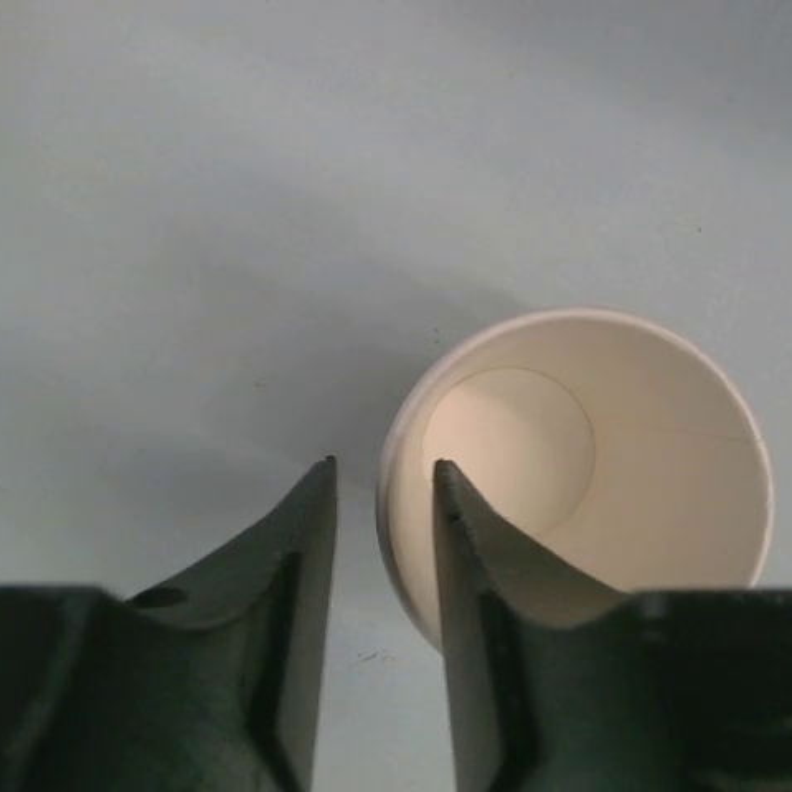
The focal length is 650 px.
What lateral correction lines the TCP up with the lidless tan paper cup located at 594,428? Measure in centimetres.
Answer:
Around 7.3 centimetres to the right.
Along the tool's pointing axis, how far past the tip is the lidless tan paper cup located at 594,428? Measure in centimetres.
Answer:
Close to 5.3 centimetres.
